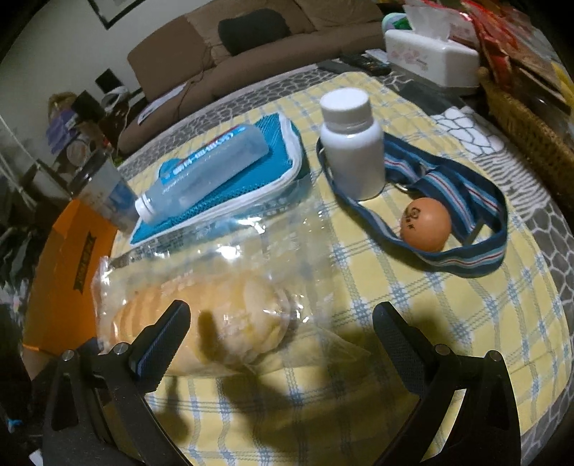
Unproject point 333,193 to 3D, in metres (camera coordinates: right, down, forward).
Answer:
(0.046, -0.040, 0.196)

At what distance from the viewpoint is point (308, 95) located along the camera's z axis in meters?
0.323

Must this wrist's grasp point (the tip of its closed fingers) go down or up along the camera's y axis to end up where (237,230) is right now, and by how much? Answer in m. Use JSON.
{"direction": "up", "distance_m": 0.043}

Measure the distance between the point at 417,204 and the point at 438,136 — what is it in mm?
144

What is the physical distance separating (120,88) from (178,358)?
1529 mm

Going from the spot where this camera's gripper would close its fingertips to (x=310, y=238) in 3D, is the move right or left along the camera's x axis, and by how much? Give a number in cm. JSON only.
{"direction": "right", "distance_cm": 2.2}

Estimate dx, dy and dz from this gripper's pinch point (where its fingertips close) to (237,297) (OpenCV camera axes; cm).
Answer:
(-2.8, -0.1, -0.3)

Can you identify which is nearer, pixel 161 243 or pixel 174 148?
pixel 161 243

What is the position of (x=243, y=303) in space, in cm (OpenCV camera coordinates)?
(-2.3, 3.9, 12.5)

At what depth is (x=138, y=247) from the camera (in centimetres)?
21.3

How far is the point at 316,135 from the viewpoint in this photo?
251 mm

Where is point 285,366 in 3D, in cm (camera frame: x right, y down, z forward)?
(0.2, 8.9, 13.4)

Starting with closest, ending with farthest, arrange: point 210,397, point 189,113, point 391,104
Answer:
1. point 210,397
2. point 391,104
3. point 189,113

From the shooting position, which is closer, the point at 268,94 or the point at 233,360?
the point at 233,360

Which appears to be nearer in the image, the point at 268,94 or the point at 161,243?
the point at 161,243

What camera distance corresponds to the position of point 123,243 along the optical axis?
0.280 m

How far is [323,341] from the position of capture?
0.443ft

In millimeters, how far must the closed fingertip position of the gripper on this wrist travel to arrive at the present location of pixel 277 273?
46

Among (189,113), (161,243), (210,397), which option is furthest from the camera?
(189,113)

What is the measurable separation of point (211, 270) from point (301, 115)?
0.811 ft

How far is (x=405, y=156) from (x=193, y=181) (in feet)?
0.702

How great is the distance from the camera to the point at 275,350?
0.465ft

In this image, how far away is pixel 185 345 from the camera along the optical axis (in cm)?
11.8

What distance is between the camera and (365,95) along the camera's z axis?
0.119 m

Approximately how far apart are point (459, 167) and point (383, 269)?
0.395 feet

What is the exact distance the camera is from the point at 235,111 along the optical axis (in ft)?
1.281

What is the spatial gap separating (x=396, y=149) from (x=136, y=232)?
1.007ft
